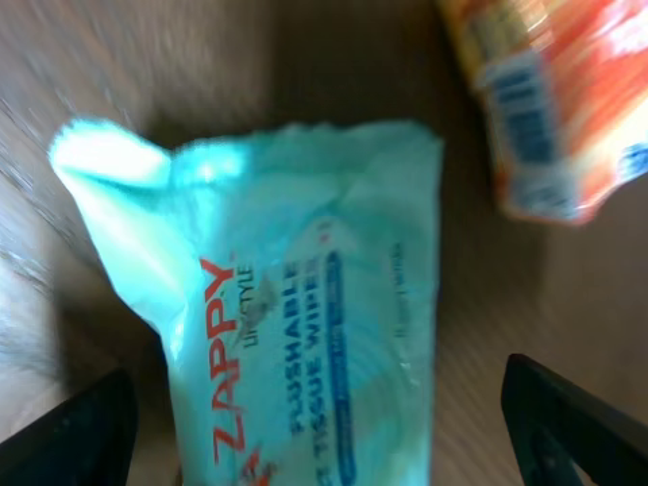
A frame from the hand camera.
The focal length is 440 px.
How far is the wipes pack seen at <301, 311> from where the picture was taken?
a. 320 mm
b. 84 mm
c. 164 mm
b.
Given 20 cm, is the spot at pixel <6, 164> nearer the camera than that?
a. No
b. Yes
b.
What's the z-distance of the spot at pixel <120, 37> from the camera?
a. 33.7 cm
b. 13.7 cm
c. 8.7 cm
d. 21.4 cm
c.
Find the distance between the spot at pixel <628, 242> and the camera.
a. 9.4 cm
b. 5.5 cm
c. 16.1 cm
c.
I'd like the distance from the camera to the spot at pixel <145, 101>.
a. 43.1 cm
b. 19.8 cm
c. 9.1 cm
c.
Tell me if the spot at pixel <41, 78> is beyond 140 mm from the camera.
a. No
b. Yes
a.
